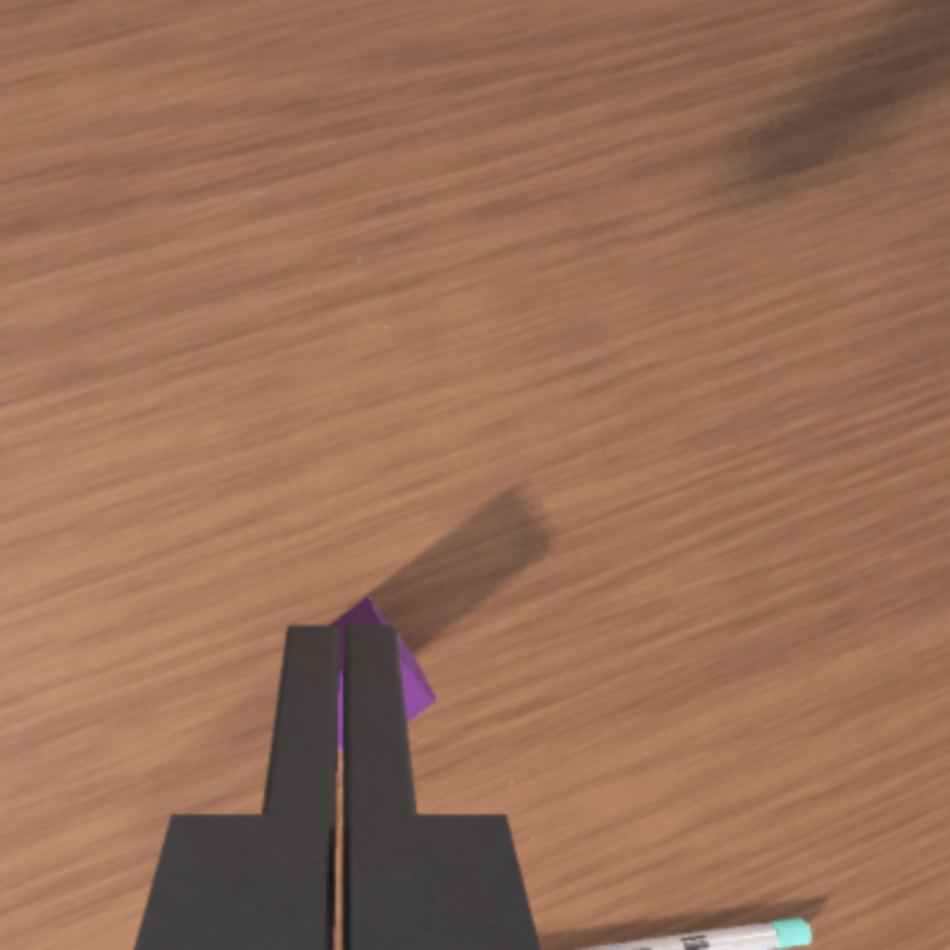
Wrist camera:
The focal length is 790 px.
Gripper-to-spot at pixel <3, 803> alignment offset, please. Roughly is fine. Don't use digits.
=> Left ten centimetres, down nine centimetres.
please estimate depth for the spot at pixel <3, 803>
Roughly is fine. Don't use digits.
=> Twenty-three centimetres.
